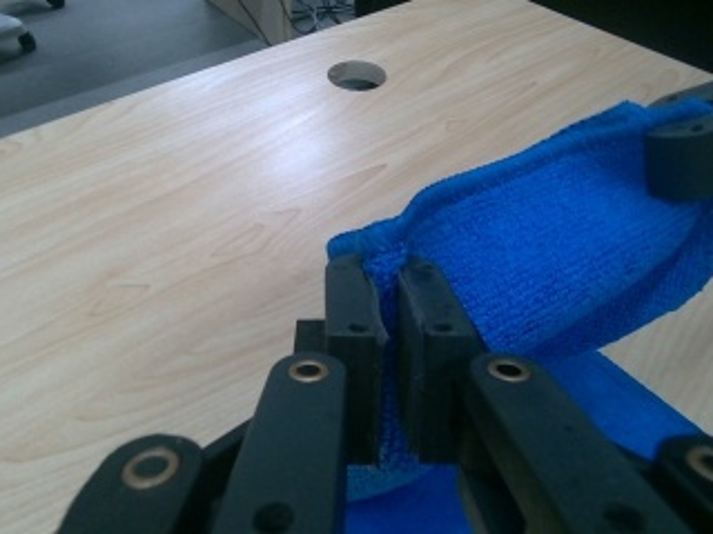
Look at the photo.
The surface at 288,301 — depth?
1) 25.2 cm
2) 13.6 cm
1
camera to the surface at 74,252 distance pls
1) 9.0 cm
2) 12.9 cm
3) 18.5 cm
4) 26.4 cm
4
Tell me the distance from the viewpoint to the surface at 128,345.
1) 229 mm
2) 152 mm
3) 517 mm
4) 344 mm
1
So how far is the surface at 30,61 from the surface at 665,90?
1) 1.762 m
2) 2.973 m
1
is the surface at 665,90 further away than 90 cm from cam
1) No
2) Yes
1
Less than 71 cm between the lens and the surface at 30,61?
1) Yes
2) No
2
